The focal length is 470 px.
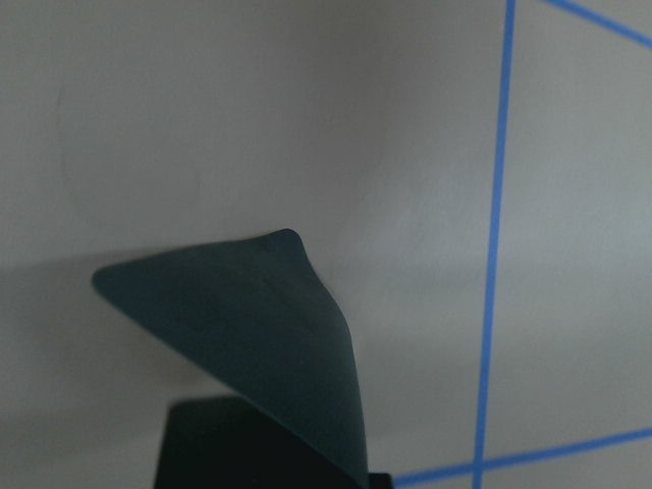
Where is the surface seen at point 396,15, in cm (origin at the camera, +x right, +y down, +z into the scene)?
(4.8, -15.6, 32.2)

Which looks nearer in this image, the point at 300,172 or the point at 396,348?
the point at 300,172

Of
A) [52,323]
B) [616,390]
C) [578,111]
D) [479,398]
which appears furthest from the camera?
[616,390]

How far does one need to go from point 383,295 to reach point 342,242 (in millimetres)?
50

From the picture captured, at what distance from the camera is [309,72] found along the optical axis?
29.6cm

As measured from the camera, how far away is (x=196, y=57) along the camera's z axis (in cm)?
26.5

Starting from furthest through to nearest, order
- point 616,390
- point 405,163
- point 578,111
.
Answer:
point 616,390 > point 578,111 > point 405,163

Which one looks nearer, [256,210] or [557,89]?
[256,210]

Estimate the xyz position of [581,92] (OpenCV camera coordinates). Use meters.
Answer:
(0.214, -0.127, 0.394)

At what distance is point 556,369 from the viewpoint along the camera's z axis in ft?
1.334

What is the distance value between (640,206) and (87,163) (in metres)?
0.461

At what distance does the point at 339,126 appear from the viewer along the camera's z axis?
0.307 meters

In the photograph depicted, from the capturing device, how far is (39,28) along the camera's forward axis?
0.759 ft

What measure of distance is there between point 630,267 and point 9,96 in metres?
0.494

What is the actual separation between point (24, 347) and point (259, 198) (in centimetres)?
14.5

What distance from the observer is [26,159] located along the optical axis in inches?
9.13

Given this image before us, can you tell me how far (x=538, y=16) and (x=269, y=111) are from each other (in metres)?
0.238

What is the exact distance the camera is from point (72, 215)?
0.242 metres

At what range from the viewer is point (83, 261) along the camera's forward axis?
24.5 centimetres

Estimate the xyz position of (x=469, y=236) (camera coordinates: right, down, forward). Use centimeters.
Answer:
(10.9, -0.5, 35.9)

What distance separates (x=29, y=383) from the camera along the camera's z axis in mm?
237

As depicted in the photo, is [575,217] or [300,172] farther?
[575,217]

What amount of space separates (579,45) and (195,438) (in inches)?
16.31
